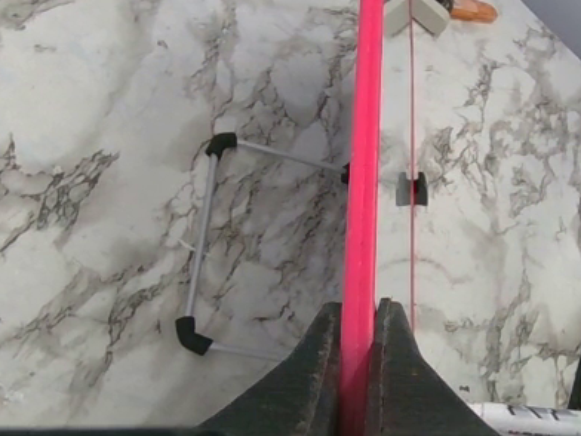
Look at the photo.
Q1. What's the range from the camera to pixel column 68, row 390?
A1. 13.5 in

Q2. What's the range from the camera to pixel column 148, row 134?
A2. 17.2 in

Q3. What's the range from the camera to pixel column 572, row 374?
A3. 19.9 in

